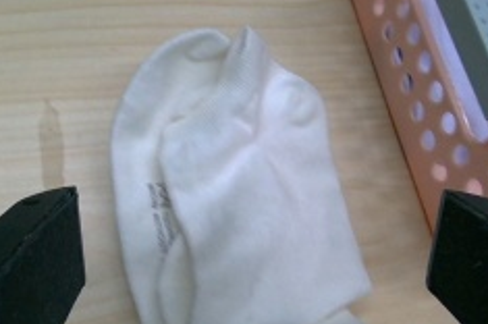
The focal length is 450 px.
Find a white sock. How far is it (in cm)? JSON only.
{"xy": [233, 266], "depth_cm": 16.1}
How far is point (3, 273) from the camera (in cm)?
6.9
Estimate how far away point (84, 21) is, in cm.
22.4
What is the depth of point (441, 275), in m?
0.099
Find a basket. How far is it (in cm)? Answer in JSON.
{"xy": [459, 140], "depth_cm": 18.2}
